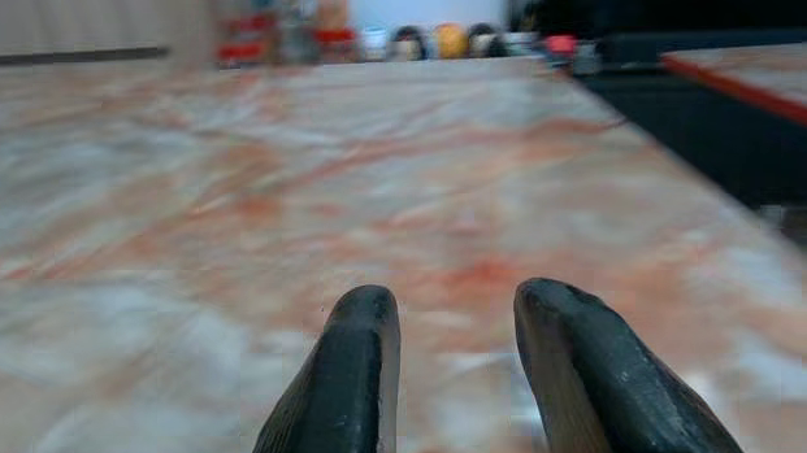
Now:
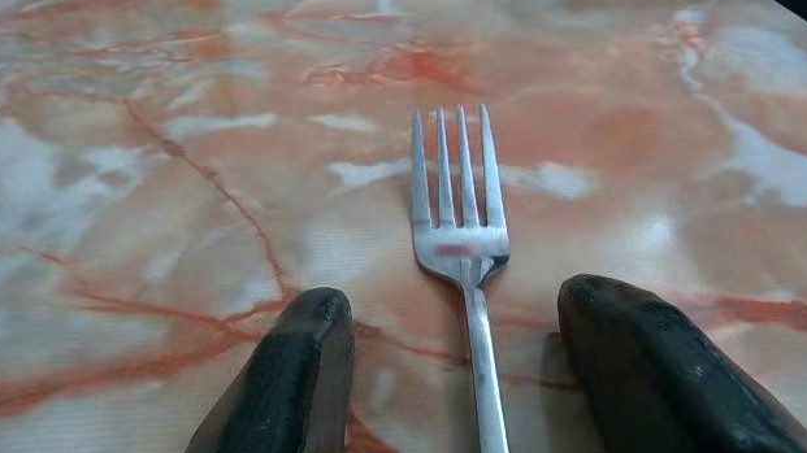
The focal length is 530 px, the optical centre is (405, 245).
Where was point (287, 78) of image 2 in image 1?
[402, 278]
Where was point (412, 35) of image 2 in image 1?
[490, 245]
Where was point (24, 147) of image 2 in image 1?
[223, 326]
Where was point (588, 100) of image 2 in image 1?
[626, 306]
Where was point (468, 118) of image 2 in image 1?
hidden
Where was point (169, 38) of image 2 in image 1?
[307, 240]
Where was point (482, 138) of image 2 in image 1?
hidden
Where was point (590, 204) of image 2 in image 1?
hidden
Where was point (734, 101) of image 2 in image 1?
[735, 312]
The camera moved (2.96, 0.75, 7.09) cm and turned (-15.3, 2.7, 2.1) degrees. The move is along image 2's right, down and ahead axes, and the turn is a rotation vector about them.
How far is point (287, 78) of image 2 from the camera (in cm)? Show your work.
Match in image 1: (402, 278)
Lens distortion: small
Without the rotation = (402, 278) rotated by (15.3, -2.7, -2.1) degrees = (375, 135)
Shift in x = 375 - 287 = 88 px
Pixels from centre = 375 - 405 = -30 px
Depth = (focal length * move right - pixels from centre * move ahead) / shift = (530 * 2.96 - (-30) * 7.09) / 88 = (1568.8 - (-212.7)) / 88 = 1781.5 / 88 = 20.2 cm
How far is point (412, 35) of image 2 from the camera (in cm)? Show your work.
Match in image 1: (490, 245)
Lens distortion: small
Without the rotation = (490, 245) rotated by (15.3, -2.7, -2.1) degrees = (464, 98)
Shift in y = 98 - 35 = 63 px
Pixels from centre = 98 - 245 = -147 px
Depth = (focal length * move down - pixels from centre * move ahead) / shift = (530 * 0.75 - (-147) * 7.09) / 63 = (397.5 - (-1042.23)) / 63 = 1439.73 / 63 = 22.9 cm
